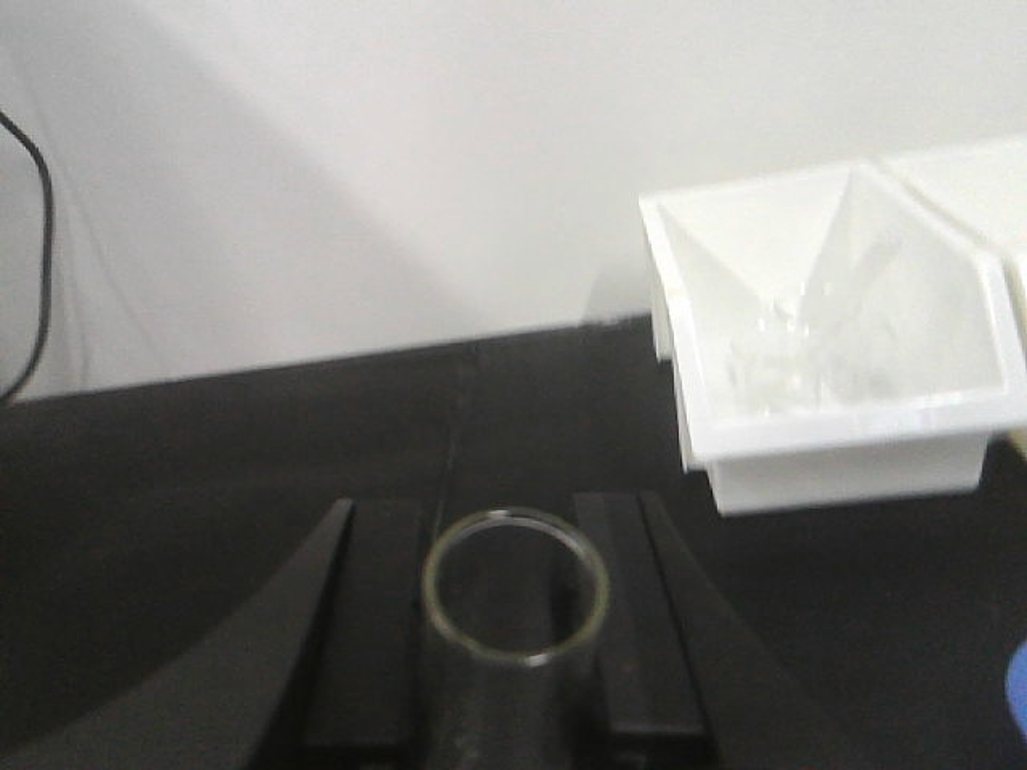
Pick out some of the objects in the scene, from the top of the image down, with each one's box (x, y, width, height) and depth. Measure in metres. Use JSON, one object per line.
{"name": "white plastic bin", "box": [884, 135, 143, 322], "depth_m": 0.527}
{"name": "white plastic bin", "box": [640, 164, 387, 349], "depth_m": 0.415}

